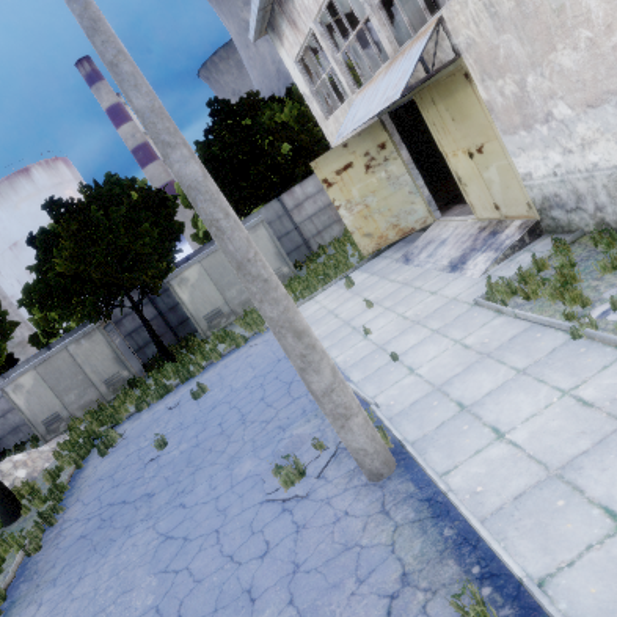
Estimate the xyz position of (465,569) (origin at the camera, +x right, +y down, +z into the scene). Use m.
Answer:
(1.58, 2.65, 5.12)

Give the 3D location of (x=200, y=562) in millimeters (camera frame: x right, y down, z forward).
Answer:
(-1713, 3987, 7714)

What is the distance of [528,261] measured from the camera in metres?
11.1

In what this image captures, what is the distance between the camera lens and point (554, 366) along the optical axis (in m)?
7.31

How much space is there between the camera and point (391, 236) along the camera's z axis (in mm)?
17959

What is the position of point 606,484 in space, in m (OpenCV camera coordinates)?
(2.97, 1.77, 5.14)

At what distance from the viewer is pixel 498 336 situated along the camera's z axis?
8942 mm

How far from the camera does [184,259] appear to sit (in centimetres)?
2659

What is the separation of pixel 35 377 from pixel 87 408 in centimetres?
272

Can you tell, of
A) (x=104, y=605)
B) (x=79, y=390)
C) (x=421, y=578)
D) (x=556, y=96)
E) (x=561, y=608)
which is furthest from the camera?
(x=79, y=390)

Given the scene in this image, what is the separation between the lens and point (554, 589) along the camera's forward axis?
4.47 meters

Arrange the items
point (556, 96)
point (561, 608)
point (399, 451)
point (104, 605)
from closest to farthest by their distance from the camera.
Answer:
point (561, 608) → point (399, 451) → point (104, 605) → point (556, 96)

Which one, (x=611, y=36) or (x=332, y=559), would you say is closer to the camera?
(x=332, y=559)

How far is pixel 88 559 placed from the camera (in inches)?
390

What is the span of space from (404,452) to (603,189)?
6.24 meters

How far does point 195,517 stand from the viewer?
29.8ft

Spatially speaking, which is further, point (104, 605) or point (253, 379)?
point (253, 379)

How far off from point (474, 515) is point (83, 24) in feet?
23.3

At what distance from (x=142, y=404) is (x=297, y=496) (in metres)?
12.1

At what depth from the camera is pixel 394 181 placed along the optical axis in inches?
672

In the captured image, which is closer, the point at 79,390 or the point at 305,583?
the point at 305,583

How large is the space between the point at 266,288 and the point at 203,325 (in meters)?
17.7

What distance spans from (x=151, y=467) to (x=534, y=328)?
9.57 metres
